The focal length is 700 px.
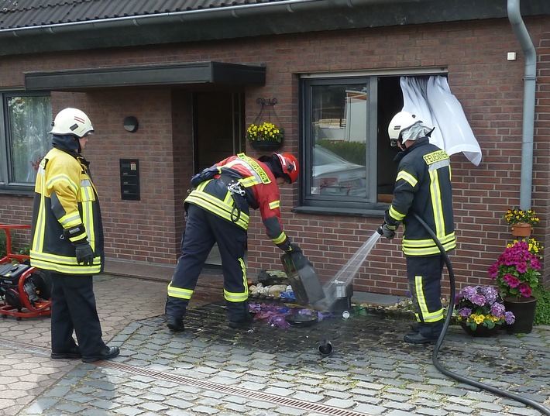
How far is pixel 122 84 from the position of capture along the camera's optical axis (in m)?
8.23

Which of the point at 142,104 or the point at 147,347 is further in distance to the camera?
the point at 142,104

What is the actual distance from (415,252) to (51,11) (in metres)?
6.43

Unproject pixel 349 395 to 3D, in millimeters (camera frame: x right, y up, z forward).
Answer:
(534, -1339, 4996)

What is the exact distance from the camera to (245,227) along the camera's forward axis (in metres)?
6.54

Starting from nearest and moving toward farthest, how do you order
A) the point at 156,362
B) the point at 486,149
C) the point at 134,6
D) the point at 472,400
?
the point at 472,400 < the point at 156,362 < the point at 486,149 < the point at 134,6

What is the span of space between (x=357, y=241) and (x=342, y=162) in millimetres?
974

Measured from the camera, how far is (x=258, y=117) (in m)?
8.34

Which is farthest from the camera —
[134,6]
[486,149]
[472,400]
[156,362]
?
[134,6]

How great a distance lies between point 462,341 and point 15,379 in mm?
3779

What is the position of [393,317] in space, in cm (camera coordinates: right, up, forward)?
(119, -110, 703)

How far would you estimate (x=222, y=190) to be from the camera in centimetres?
642

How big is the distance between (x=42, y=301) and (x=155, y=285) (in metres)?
1.67

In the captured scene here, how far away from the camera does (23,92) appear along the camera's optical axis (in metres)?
10.7

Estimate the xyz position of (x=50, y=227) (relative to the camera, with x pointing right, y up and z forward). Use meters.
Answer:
(-1.81, -0.16, 5.64)

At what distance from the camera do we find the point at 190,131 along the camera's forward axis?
936 centimetres

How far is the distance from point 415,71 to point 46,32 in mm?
5066

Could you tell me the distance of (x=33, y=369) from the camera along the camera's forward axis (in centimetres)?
567

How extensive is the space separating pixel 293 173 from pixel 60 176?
2.22 metres

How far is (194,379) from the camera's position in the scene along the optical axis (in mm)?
5387

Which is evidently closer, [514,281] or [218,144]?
[514,281]

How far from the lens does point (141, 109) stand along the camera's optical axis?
932 cm
